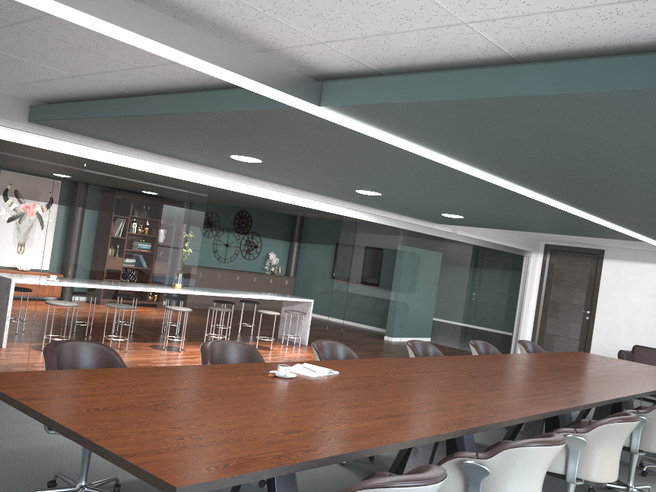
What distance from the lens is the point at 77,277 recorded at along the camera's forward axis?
18.0ft

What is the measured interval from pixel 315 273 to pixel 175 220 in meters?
9.26

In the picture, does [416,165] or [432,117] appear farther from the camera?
[416,165]

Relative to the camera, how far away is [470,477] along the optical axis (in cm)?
273

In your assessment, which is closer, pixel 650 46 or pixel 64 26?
pixel 650 46

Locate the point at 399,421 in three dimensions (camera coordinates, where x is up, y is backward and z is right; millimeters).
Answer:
(-755, -2885, 307)

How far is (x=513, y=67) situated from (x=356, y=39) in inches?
23.2

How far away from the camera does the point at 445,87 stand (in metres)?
2.64

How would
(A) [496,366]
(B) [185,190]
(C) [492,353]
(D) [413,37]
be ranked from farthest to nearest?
(C) [492,353], (B) [185,190], (A) [496,366], (D) [413,37]

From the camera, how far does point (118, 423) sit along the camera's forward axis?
2271 mm

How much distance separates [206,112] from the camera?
3606 mm

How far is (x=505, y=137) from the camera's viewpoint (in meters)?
3.15

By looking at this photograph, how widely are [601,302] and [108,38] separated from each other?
997cm

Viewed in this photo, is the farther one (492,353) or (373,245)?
(373,245)

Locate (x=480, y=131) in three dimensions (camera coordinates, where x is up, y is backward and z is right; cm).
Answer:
(52, -309, 70)

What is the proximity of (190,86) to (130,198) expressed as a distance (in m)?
2.30

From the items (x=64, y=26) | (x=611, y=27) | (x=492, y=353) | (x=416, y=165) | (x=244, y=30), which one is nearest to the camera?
(x=611, y=27)

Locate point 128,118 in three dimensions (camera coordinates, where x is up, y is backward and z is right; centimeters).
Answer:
(78, -414, -122)

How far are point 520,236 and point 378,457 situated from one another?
730 centimetres

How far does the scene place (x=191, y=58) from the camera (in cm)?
252

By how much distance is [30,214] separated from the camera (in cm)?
515

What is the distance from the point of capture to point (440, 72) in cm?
266

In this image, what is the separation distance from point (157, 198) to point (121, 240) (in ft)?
1.67
